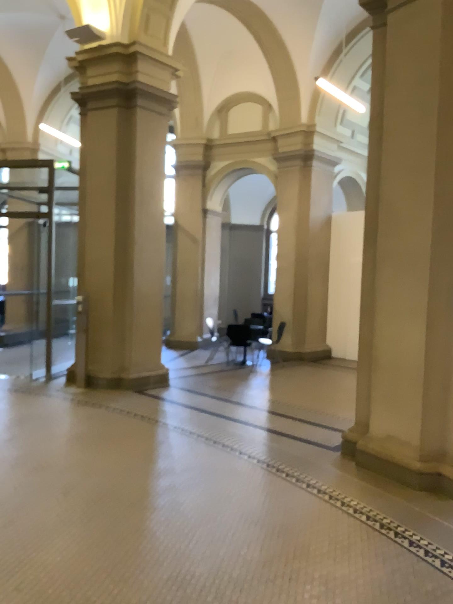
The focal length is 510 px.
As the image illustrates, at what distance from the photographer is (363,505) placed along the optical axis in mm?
3666

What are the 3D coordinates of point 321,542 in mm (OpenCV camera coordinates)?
(585, 1517, 3129)

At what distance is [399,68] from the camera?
4219 millimetres

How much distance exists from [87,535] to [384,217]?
3299mm

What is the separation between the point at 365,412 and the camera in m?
4.49

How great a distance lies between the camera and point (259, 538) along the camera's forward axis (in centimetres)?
316

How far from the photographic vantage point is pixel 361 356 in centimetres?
449

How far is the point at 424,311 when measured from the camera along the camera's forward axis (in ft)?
12.8

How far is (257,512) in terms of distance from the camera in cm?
351

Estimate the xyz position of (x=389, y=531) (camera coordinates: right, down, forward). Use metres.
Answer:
(1.06, 1.53, 3.31)

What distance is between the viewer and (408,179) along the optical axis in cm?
412

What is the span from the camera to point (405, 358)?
13.5 ft

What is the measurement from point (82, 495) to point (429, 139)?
3.73m

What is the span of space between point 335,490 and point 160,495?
1.32 m

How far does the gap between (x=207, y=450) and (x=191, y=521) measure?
1.36m

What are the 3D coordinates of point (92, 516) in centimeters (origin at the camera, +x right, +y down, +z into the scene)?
(-88, 146, 335)
